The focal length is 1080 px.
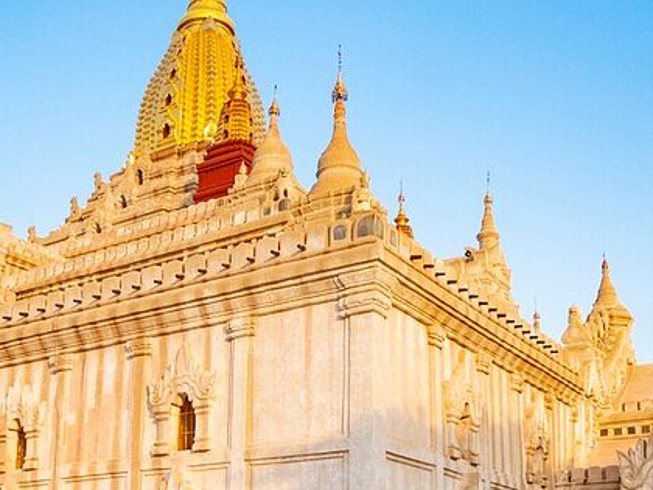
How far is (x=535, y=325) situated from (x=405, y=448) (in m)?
12.9

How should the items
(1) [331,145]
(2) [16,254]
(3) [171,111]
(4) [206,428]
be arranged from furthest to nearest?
1. (3) [171,111]
2. (2) [16,254]
3. (1) [331,145]
4. (4) [206,428]

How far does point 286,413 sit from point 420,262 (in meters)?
5.33

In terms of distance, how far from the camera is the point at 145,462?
1077 inches

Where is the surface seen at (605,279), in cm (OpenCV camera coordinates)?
(1290, 163, 5091)

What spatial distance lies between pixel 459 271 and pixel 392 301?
18.2m

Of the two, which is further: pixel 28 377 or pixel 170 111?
pixel 170 111

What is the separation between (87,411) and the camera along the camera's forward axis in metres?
29.4

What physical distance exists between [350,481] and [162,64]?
1566 inches

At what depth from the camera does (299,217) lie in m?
35.1

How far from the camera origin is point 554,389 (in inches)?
1480

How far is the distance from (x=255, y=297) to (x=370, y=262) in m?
3.39

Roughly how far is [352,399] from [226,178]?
78.9ft

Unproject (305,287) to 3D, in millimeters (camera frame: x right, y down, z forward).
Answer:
(-521, 1026, 26101)

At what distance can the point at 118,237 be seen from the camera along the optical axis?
1693 inches

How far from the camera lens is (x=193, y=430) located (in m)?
27.3

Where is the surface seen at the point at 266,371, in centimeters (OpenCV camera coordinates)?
(-147, 309, 2629)

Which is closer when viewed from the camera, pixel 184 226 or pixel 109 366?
pixel 109 366

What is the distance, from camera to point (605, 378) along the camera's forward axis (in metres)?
44.5

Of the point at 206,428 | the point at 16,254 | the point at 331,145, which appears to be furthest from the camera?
the point at 16,254

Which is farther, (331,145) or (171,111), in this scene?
(171,111)

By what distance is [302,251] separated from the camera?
26.4 m

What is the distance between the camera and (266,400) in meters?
26.0
